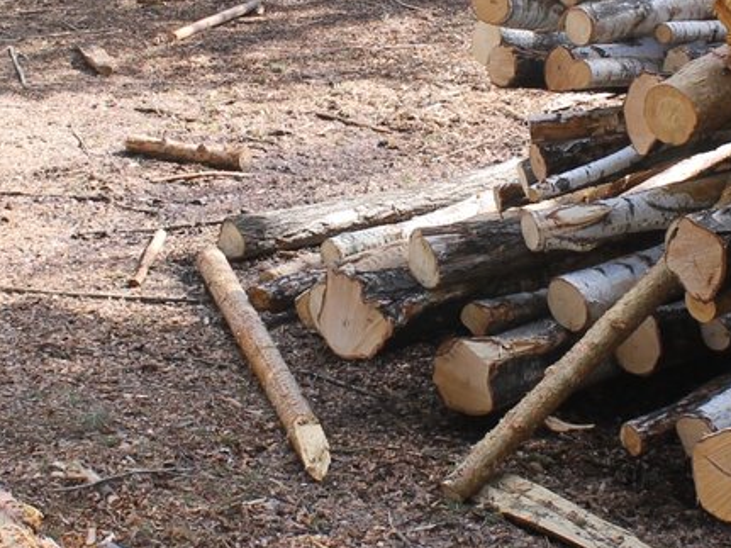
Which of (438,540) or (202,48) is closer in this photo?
(438,540)

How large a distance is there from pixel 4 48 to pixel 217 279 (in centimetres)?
524

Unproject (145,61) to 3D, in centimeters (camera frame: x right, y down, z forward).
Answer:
(-158, -152, 973)

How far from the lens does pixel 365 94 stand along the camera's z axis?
29.2ft

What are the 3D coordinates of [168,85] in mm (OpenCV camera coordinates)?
(-1321, -1270, 9151)

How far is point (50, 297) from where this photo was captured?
5524mm

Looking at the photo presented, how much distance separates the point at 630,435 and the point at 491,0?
5.27 feet

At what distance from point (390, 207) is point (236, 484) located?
2.15 meters

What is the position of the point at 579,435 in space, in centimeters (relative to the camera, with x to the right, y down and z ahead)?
(68, 51, 437)

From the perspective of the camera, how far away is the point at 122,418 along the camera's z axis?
4.47 meters

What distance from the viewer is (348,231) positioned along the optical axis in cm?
587

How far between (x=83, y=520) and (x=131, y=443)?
1.61ft

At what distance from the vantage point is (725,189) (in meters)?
4.45

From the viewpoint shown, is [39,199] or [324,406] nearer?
[324,406]

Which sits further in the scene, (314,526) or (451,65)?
(451,65)

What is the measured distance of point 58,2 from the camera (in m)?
11.5

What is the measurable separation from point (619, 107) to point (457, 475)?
1559 millimetres

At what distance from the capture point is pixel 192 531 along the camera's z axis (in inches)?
149

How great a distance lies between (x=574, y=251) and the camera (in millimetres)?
4732

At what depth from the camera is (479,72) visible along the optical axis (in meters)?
9.49

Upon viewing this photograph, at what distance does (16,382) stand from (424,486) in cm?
150

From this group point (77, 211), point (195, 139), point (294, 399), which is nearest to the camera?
point (294, 399)

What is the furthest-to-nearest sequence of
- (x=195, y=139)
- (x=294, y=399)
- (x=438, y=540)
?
(x=195, y=139)
(x=294, y=399)
(x=438, y=540)
